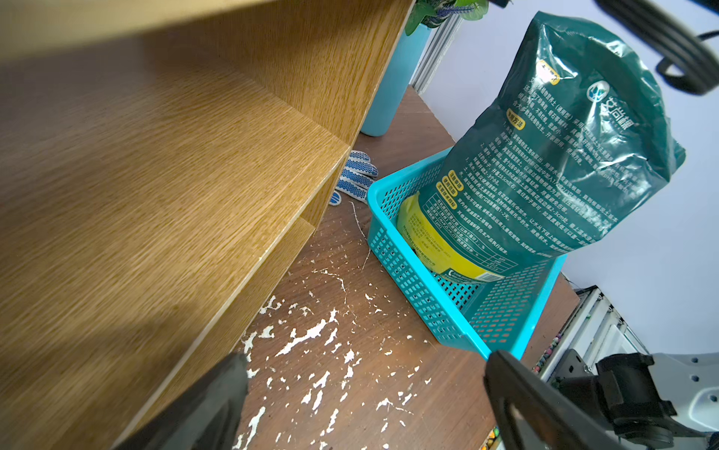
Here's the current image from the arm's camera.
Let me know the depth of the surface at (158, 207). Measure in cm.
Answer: About 15.8 cm.
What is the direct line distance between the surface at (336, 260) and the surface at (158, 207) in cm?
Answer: About 25.0 cm.
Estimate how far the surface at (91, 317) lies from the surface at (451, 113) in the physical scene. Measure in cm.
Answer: About 82.6 cm.
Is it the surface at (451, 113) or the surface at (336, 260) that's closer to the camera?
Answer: The surface at (336, 260).
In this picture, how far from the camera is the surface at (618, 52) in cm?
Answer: About 23.1 cm.
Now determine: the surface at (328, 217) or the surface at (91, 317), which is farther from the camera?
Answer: The surface at (328, 217).
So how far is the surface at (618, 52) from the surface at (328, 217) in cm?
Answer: About 37.2 cm.
